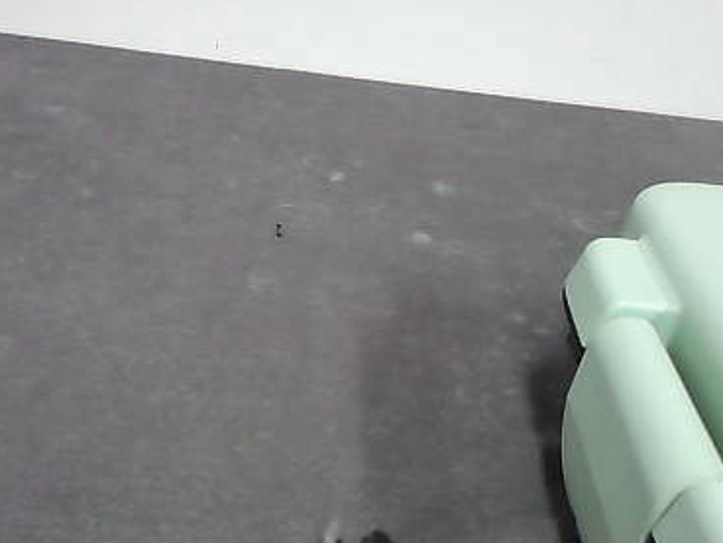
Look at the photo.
[request] Which is nearer to us in this shot, point x=531, y=79 or point x=470, y=207?
[reply] Point x=470, y=207.
[request] What's the distance from my viewpoint to point x=621, y=117? Roughly is fine. Don't use digits.
[reply] Seventy centimetres.
[request] Please report the distance between the lens and point x=720, y=441. Roughly is fine. Don't use digits.
[reply] Twenty-three centimetres.
